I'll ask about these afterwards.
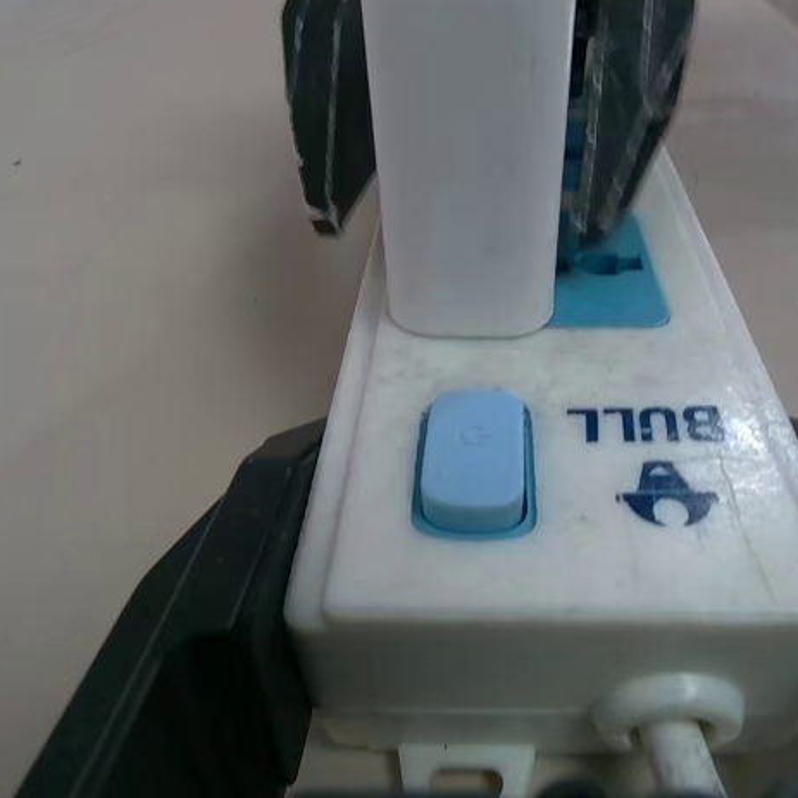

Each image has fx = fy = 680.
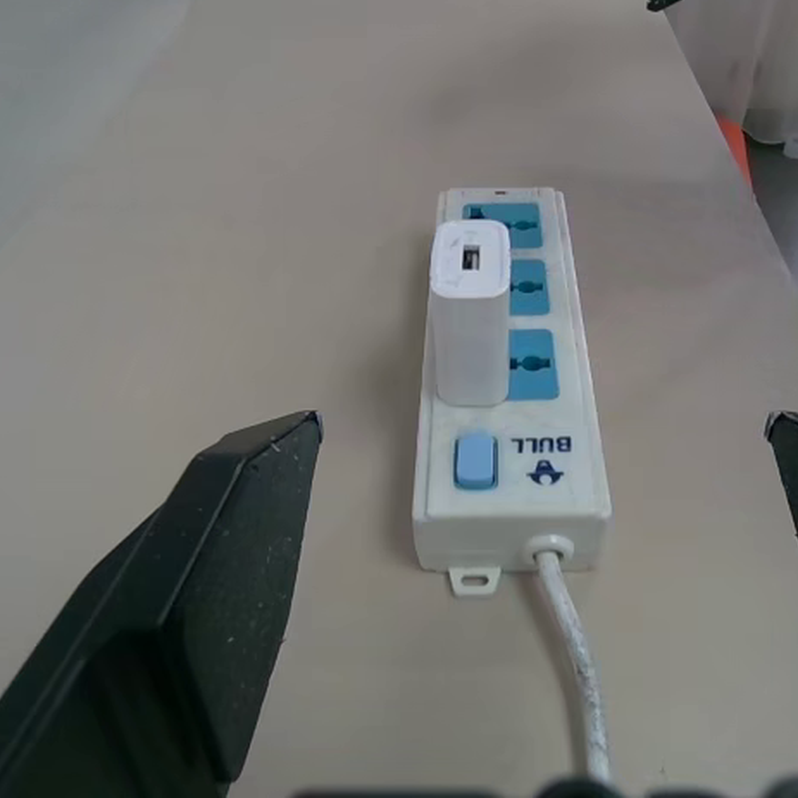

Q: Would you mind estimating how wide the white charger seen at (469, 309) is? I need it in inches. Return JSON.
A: {"value_in": 0.9}
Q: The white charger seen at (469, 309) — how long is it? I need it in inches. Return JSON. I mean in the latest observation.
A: {"value_in": 2.3}
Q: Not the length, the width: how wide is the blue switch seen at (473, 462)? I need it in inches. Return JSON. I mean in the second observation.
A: {"value_in": 0.5}
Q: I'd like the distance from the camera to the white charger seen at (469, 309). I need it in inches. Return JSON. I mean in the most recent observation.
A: {"value_in": 7.5}
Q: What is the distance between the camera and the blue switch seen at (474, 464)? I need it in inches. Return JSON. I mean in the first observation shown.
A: {"value_in": 2.8}
